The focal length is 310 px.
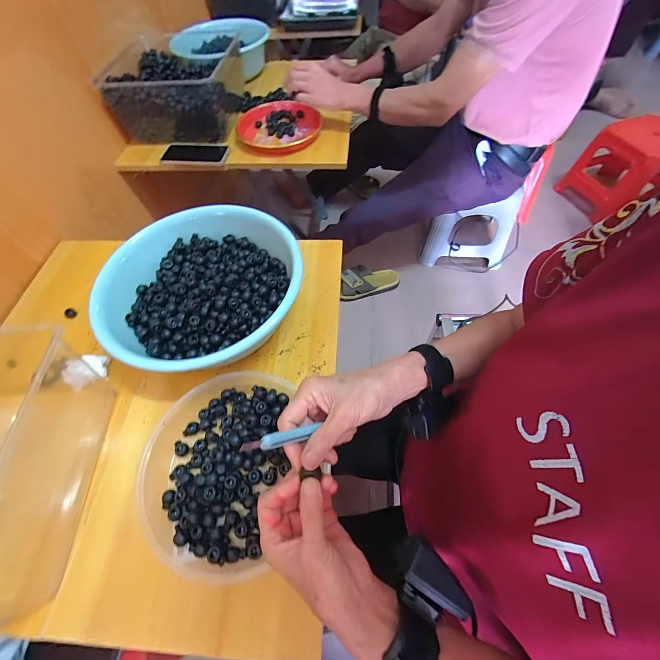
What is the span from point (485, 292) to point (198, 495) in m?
1.12

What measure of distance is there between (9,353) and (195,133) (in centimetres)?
62.5

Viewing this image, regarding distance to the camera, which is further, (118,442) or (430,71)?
(430,71)

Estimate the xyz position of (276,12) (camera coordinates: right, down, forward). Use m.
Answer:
(-0.190, -1.124, 1.110)

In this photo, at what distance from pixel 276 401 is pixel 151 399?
0.19m

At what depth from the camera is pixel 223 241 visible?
0.56 m

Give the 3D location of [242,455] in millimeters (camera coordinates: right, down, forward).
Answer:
(-111, 159, 398)

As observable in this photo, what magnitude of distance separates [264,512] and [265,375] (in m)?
0.19

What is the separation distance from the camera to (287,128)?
31.42 inches

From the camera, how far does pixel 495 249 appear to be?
3.592 ft

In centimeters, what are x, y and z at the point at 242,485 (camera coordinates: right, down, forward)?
(-10.7, 19.1, 38.4)

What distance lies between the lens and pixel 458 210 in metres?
0.94

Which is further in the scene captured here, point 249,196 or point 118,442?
point 249,196

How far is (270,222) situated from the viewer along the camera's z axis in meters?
0.51

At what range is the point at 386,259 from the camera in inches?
44.36

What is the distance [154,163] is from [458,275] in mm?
1000

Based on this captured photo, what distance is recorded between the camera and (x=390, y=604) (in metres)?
0.25

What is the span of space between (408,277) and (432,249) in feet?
0.42

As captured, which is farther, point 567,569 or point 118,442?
point 118,442

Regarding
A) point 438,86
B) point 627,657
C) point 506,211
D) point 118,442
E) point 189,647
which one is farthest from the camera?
point 506,211

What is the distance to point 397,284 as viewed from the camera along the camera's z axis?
1125mm

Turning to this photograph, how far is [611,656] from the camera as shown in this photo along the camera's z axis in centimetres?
15.8

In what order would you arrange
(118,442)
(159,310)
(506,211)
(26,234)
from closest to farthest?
(118,442) < (159,310) < (26,234) < (506,211)
